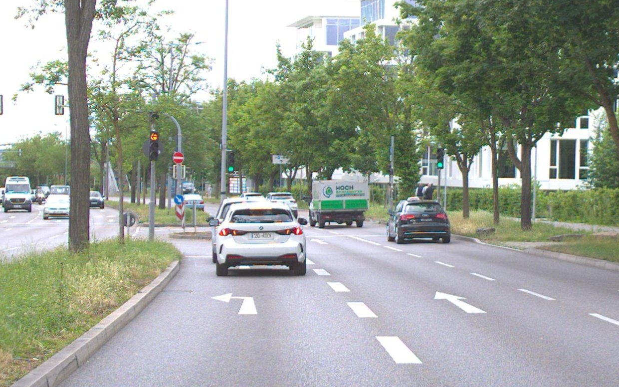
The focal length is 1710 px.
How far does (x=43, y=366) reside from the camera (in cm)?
1441

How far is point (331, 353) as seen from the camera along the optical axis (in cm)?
1727

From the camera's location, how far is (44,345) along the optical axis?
15.8m

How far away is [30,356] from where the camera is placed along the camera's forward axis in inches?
589

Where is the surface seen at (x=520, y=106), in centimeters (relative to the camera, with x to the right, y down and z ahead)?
(726, -296, 5876)

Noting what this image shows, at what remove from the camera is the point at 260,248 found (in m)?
33.5

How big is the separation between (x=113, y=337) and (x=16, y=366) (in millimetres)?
3496

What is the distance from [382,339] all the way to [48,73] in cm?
2547

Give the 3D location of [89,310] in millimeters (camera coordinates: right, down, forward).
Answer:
(-2585, 1366, 20030)

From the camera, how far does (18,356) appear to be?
47.5 ft

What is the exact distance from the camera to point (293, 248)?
33.5 meters

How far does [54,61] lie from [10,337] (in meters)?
28.3

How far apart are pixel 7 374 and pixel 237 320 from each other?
8.43 meters

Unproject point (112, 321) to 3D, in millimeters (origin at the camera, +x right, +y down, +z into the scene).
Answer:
(-2283, 1483, 19832)

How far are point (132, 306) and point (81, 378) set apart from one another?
849 cm

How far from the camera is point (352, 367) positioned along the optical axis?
52.4 feet

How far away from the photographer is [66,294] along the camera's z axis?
2176 centimetres
